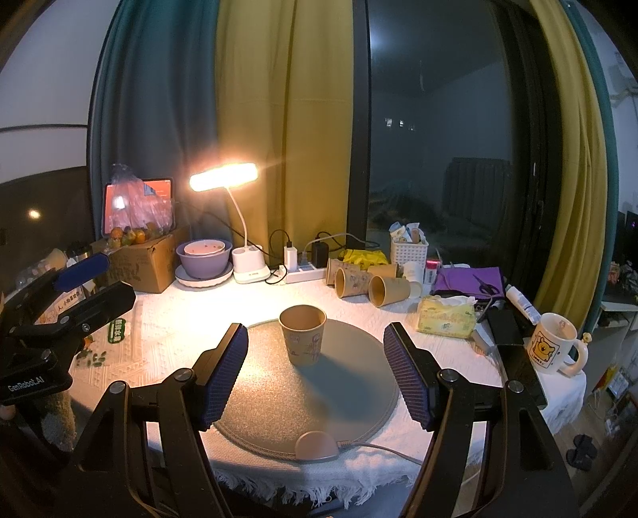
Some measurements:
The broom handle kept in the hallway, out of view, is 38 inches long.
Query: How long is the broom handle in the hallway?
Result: 38 inches.
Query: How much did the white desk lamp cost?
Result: Can't tell from the photo.
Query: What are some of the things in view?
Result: Lamp, paper cups, mug, bowl, curtains, round mat, tablecloth, robot grippers.
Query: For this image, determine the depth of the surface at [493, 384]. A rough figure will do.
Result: 29 cm
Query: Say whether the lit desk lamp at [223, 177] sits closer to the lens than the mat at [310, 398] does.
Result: No
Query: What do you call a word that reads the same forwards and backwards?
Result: A word that reads the same in both directions is called a palindrome.
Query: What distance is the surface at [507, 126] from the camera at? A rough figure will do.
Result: 75 cm
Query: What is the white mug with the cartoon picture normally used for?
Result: It is normally used for drinking hot drinks such as tea or coffee.
